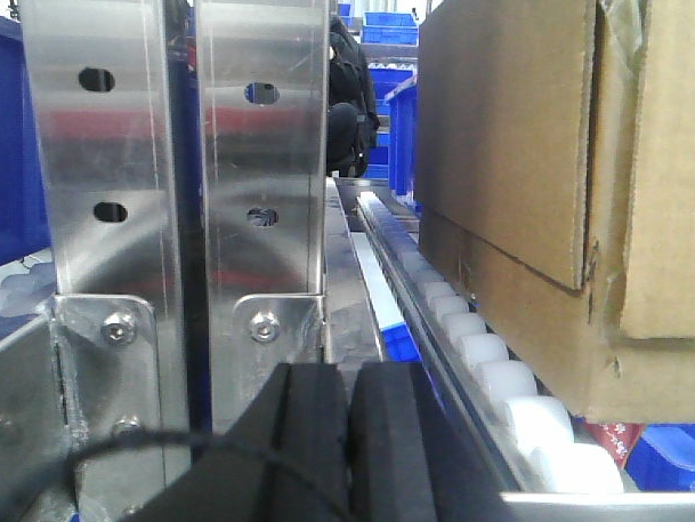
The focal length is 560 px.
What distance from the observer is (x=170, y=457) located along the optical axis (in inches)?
10.46

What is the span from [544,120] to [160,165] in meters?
0.164

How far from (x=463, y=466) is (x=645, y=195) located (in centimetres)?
16.2

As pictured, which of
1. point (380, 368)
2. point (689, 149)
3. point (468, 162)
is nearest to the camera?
point (380, 368)

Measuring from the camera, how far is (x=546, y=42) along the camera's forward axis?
242 mm

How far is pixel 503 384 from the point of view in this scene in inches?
11.09

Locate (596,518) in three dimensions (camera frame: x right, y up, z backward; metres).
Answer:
(0.070, -0.072, -0.163)

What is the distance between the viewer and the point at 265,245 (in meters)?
0.232

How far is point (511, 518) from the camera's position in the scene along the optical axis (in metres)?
0.070

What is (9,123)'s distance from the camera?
40.6cm

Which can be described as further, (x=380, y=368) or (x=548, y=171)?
(x=548, y=171)

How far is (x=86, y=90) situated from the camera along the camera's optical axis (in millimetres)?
205

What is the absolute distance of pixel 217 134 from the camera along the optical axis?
0.214m

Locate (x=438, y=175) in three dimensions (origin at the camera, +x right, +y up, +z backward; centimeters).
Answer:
(7.3, 6.9, -44.8)

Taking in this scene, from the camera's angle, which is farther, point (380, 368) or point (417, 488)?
point (380, 368)

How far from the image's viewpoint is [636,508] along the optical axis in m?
0.168

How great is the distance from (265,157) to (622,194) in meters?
0.136

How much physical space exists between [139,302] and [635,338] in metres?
0.198

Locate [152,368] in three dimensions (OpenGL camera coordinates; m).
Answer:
(-0.083, -0.046, -0.241)

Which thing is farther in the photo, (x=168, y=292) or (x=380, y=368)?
(x=168, y=292)

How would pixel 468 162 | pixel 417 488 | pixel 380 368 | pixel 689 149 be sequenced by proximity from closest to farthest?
pixel 417 488
pixel 380 368
pixel 689 149
pixel 468 162

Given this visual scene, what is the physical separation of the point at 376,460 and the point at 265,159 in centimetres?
16.0

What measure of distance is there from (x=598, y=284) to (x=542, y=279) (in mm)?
40
